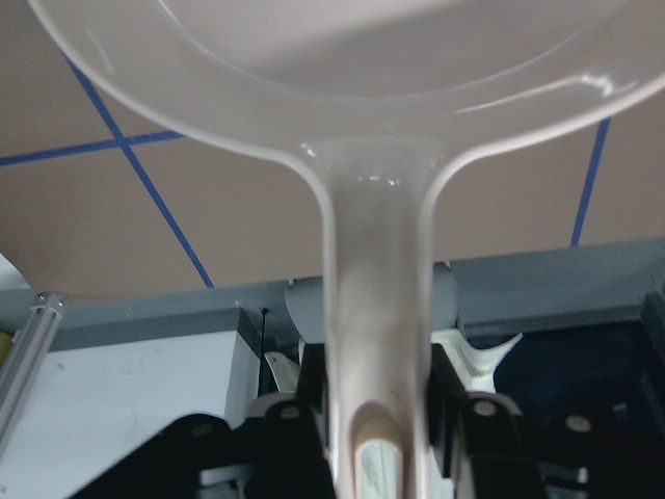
* **estimated depth of point 643,466 (mm):** 88
* **point 643,466 distance from point 37,191 (mm):** 598
* **camera depth of point 489,470 (mm):** 80
